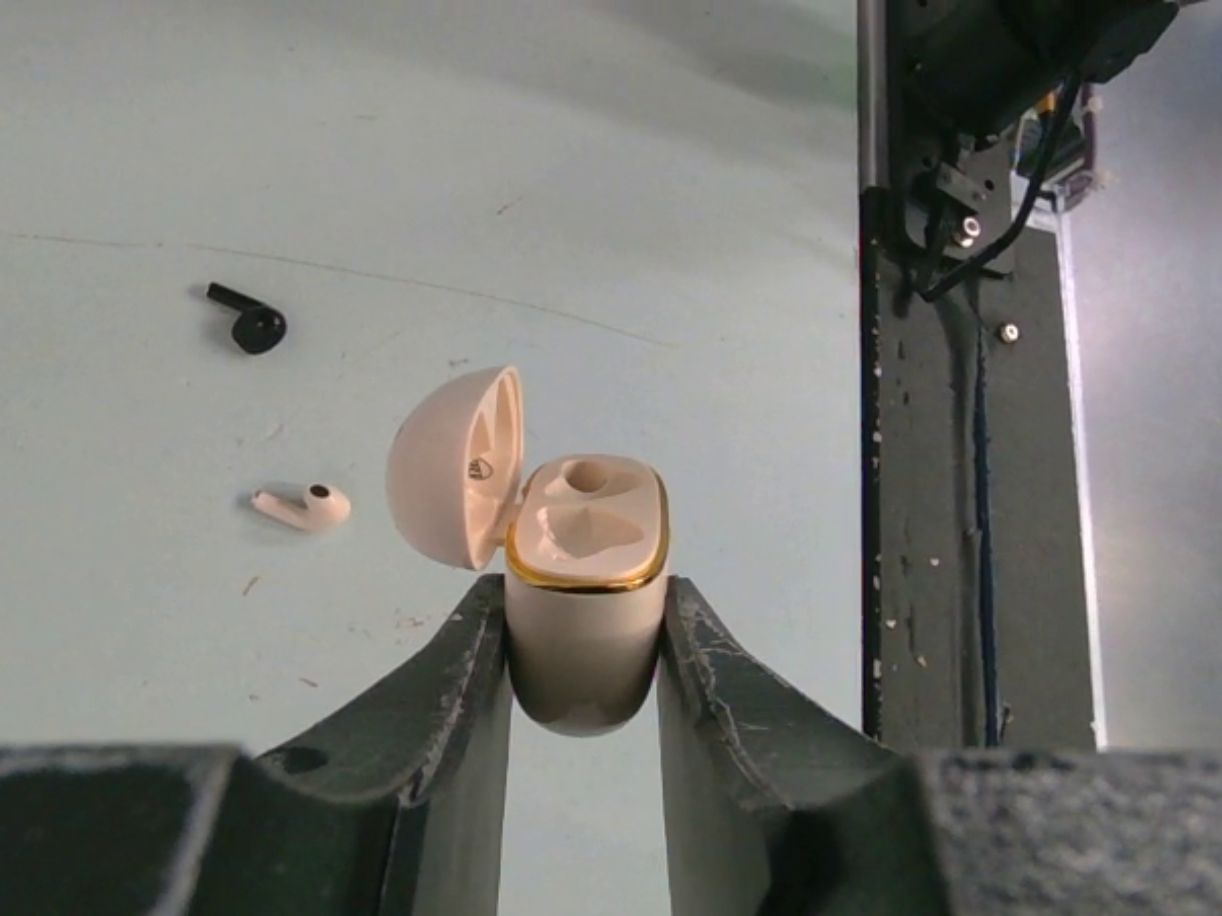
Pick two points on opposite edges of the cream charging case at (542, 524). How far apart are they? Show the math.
Actual size ≈ 5.1 cm
Edge pixels: (446, 385), (650, 678)
Apparent size = √((650 - 446)² + (678 - 385)²) = 357 px
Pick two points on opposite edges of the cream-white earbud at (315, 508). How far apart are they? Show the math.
Actual size ≈ 3.2 cm
Edge pixels: (254, 508), (349, 508)
Apparent size = 349 - 254 = 95 px
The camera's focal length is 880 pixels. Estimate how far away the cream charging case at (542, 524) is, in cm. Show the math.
Distance from the camera = focal length × actual size / apparent size = 880 × 5.1 / 357 = 12.6 cm
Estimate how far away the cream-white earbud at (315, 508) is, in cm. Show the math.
Distance from the camera = focal length × actual size / apparent size = 880 × 3.2 / 95 = 29.6 cm
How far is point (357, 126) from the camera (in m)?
0.341
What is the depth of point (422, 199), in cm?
34.3
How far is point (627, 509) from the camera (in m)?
0.119
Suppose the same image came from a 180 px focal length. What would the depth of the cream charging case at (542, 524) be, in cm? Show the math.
Distance from the camera = focal length × actual size / apparent size = 180 × 5.1 / 357 = 2.6 cm
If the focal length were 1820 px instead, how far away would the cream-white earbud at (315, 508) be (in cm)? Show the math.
Distance from the camera = focal length × actual size / apparent size = 1820 × 3.2 / 95 = 61.3 cm
